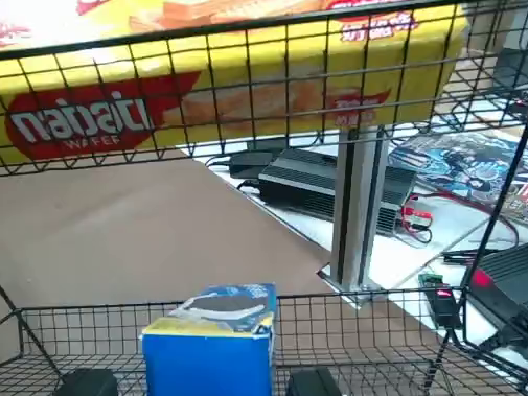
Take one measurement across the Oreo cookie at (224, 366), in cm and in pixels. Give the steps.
True size: about 5.4 cm
Opposite edges: (145, 366), (271, 367)
Size in the image = sqrt((271 - 145)^2 + (367 - 366)^2) = 126 px
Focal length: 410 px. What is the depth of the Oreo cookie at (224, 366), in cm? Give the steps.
Distance = focal length * true size / size in the image = 410 * 5.4 / 126 = 17.6 cm
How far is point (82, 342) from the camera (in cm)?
53.9
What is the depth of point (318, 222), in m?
0.686
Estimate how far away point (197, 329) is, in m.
0.181
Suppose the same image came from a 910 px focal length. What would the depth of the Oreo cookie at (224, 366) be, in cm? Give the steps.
Distance = focal length * true size / size in the image = 910 * 5.4 / 126 = 39.0 cm
